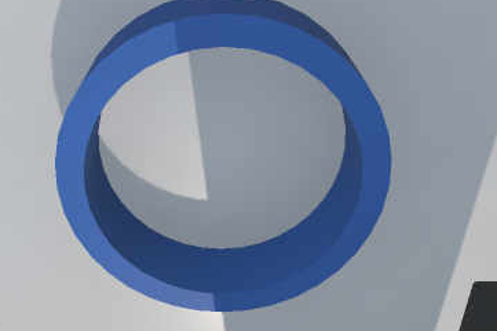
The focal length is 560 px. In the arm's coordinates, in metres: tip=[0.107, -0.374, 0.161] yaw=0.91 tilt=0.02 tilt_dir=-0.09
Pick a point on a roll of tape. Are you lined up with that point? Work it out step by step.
Roll of tape: at (238, 266)
Where the gripper would land: (219, 140)
Gap right in the image ~ 0.006 m
Gap up in the image ~ -0.040 m
Image right, in the arm's axes = (cos(yaw), sin(yaw)) = (cos(0.91), sin(0.91)) = (0.614, 0.790)
Image up, in the arm's axes = (-sin(yaw), cos(yaw)) = (-0.790, 0.614)
Move = gap right * image right + gap up * image up = 0.006 * (0.614, 0.790) + (-0.040) * (-0.790, 0.614) = (0.035, -0.020) m
Goal = tip + move = (0.107, -0.374) + (0.035, -0.020) = (0.142, -0.394) m
Length of the move = sqrt(0.035**2 + (-0.020)**2) = 0.040 m
Lined up (within 0.02 m)? 0.040 >= 0.02, so no
